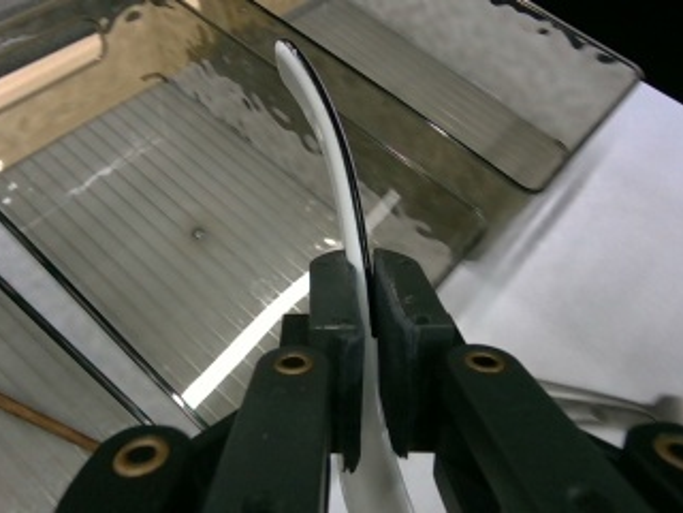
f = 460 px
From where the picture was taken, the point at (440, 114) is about 36.3 centimetres away.
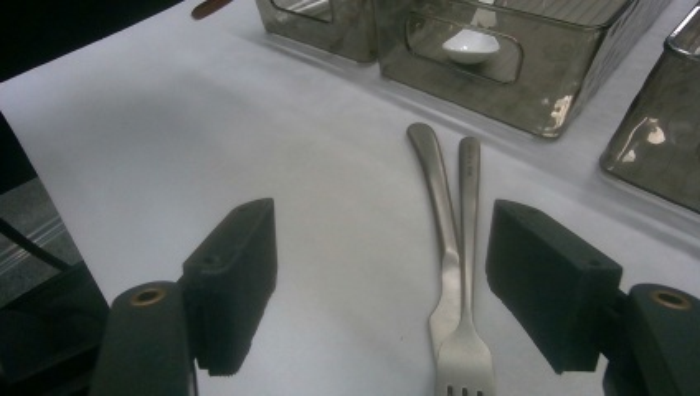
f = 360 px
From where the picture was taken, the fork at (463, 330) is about 16.5 centimetres away.
